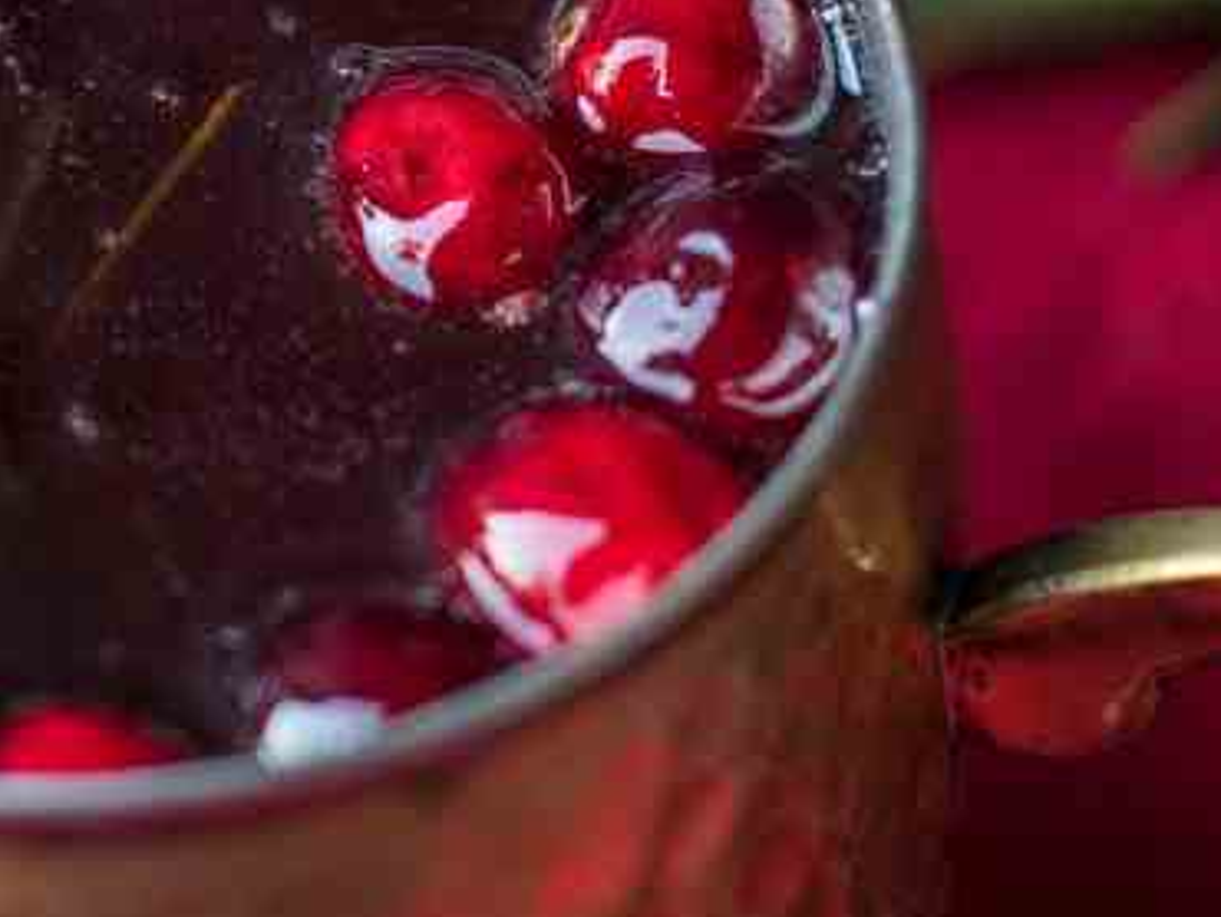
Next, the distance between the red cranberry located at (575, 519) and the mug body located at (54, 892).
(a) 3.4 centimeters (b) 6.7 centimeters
(a)
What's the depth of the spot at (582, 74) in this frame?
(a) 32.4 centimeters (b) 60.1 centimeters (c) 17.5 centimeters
(a)
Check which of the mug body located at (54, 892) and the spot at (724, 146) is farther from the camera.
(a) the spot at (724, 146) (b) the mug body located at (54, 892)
(a)
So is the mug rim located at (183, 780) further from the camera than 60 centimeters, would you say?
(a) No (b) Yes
(a)
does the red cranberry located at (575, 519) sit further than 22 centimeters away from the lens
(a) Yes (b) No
(a)
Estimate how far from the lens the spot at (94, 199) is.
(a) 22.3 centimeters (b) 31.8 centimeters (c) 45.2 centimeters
(b)
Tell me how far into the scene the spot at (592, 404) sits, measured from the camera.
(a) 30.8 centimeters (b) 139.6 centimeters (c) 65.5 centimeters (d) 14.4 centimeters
(a)
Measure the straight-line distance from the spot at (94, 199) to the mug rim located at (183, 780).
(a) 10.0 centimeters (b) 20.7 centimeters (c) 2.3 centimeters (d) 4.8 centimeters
(d)
